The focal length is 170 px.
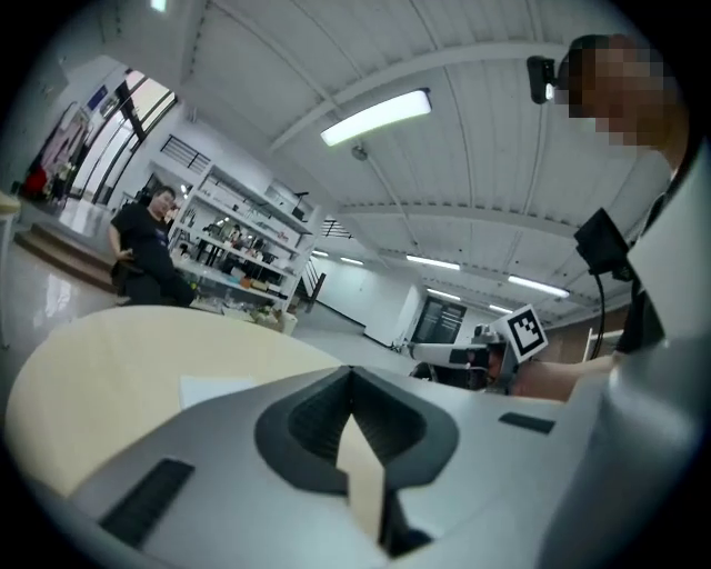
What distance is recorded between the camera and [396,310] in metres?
5.015

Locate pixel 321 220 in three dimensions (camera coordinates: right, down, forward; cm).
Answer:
(-64.9, -131.3, 324.1)

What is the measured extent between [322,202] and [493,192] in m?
2.897

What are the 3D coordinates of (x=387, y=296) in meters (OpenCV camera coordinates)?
(1.060, 0.349, 5.213)

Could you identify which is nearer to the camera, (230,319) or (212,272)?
(230,319)

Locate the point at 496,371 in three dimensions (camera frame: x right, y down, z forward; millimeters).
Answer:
(175, 107, 155)

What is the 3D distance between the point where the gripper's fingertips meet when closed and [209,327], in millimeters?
675

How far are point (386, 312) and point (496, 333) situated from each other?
5.102m

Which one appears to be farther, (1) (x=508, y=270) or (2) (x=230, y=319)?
(1) (x=508, y=270)

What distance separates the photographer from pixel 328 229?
579.6cm

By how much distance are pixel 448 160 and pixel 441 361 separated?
2.158 metres

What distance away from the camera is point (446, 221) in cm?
248.8

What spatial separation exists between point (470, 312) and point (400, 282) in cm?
303.8

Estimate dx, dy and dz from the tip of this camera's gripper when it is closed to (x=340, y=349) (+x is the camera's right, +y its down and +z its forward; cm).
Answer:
(-29.7, 137.0, 344.2)

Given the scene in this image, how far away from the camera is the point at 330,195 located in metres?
3.208

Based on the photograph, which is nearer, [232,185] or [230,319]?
[230,319]

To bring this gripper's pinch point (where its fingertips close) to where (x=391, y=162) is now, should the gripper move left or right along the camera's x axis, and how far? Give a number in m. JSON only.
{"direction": "right", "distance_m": 0.485}

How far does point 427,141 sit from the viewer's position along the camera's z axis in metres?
1.359

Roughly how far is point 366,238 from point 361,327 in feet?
9.337

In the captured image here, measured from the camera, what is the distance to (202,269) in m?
1.745

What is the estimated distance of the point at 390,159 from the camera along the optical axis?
1817 millimetres

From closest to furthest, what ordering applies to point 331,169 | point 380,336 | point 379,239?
1. point 331,169
2. point 379,239
3. point 380,336

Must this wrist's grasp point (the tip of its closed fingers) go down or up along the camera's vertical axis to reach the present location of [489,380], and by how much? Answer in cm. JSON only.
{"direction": "down", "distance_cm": 6.7}

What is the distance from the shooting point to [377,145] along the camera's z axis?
5.467 ft

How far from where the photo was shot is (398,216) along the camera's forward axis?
2.639 meters

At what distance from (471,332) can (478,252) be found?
151.32 inches

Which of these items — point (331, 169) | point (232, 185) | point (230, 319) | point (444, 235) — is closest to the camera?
point (230, 319)
